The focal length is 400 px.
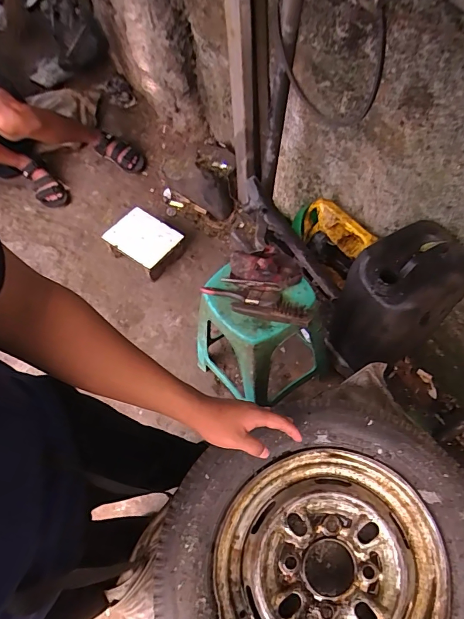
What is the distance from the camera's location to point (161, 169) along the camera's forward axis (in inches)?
70.01

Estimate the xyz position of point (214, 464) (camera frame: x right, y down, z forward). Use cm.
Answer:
(-2.5, 24.0, 58.8)

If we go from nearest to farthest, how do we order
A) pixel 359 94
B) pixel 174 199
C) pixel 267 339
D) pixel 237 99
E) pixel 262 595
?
pixel 262 595 → pixel 267 339 → pixel 359 94 → pixel 237 99 → pixel 174 199

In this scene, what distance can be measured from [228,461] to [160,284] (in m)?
1.06

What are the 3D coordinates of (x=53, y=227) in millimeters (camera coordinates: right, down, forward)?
(-705, -308, 1795)

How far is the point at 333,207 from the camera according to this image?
1221mm

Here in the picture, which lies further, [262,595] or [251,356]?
[251,356]

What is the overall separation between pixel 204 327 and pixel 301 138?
2.160 feet

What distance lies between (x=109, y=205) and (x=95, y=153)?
19.7 centimetres

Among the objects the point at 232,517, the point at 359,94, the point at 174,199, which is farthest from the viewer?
the point at 174,199

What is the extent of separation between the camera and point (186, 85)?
1606mm

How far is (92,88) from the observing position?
211.3 centimetres

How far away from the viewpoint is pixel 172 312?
5.016 feet

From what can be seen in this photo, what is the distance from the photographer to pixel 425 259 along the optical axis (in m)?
0.93

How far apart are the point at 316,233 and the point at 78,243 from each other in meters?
0.95

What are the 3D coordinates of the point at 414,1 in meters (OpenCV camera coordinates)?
(0.340, -0.551, 0.781)

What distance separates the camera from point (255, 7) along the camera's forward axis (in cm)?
121.5

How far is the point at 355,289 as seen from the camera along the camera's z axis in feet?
3.21

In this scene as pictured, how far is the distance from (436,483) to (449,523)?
0.190ft

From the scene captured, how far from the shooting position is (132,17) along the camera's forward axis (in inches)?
58.22

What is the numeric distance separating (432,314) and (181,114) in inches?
52.83

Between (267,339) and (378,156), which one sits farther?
(378,156)

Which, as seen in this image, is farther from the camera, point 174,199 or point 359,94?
point 174,199
